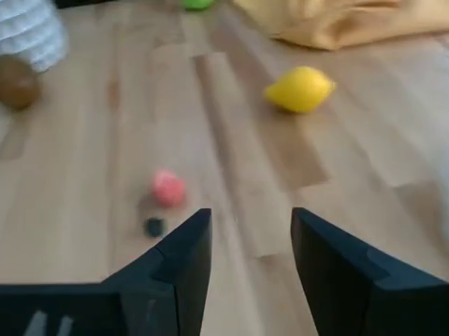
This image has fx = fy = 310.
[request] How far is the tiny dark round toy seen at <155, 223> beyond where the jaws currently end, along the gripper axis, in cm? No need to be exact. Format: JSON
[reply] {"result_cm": 10}
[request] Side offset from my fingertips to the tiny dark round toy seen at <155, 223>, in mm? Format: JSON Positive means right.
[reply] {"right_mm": -64}
